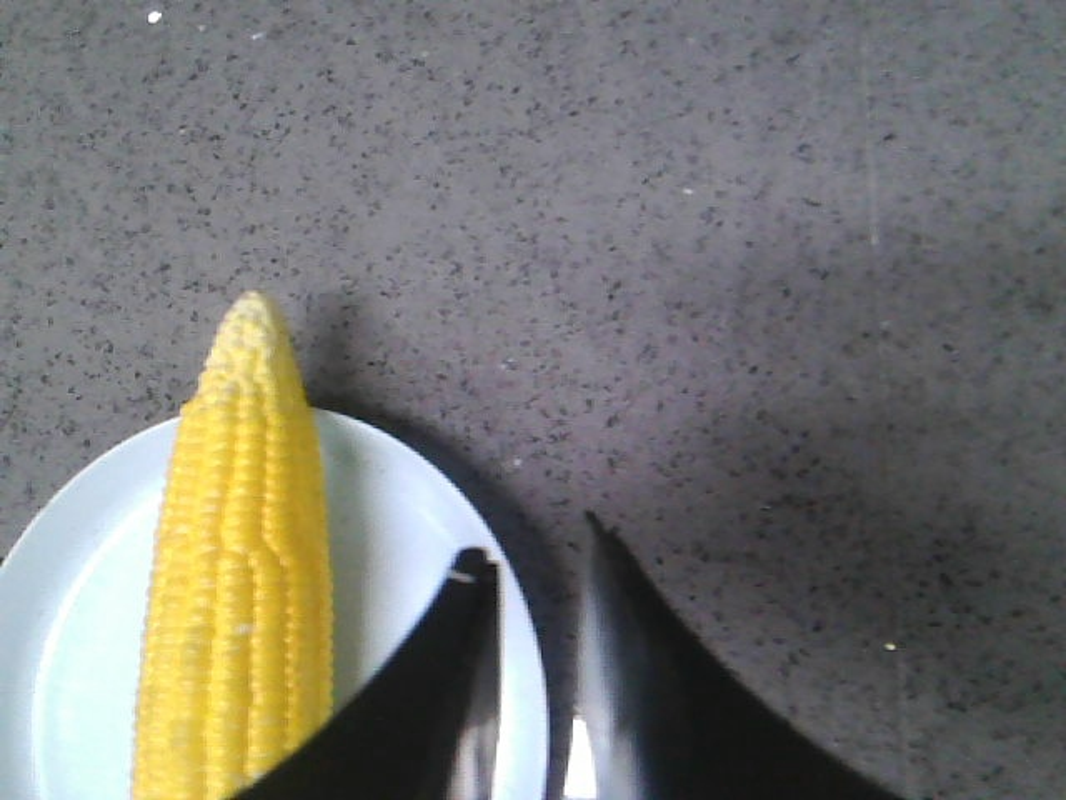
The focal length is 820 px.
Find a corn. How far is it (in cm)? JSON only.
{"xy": [239, 629], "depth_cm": 20.1}
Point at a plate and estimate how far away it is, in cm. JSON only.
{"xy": [75, 570], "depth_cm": 26.3}
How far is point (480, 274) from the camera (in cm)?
26.6
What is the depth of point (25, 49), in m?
0.33
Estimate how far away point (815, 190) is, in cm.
24.9
